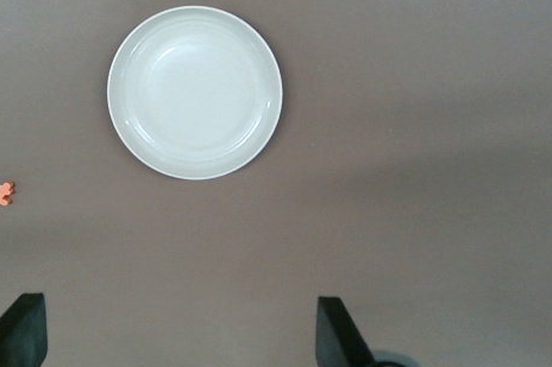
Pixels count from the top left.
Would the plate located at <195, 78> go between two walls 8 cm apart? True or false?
false
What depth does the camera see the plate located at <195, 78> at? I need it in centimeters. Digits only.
53.6
